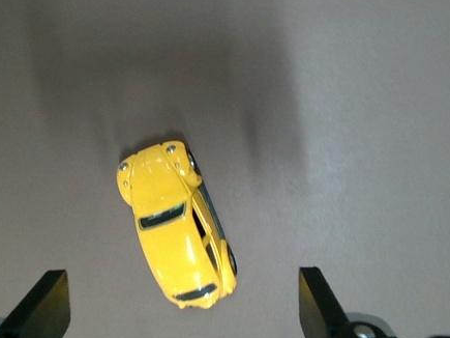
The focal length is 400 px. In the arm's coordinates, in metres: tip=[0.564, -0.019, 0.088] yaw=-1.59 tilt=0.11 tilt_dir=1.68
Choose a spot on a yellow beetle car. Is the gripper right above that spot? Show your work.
Yellow beetle car: pixel (189, 256)
Where the gripper would land: (203, 217)
Offset right in the picture ≈ -0.007 m
Offset up in the picture ≈ -0.018 m
Picture right, in the arm's axes = (cos(yaw), sin(yaw)) = (cos(-1.59), sin(-1.59)) = (-0.019, -1.000)
Picture up, in the arm's axes = (-sin(yaw), cos(yaw)) = (1.000, -0.019)
Move = offset right · picture right + offset up · picture up = -0.007 · (-0.019, -1.000) + (-0.018) · (1.000, -0.019) = (-0.018, 0.007) m
Goal = tip + move = (0.564, -0.019) + (-0.018, 0.007) = (0.546, -0.012) m
Distance to move = √((-0.018)² + 0.007²) = 0.019 m
Lined up (within 0.02 m)? 0.019 < 0.02, so yes
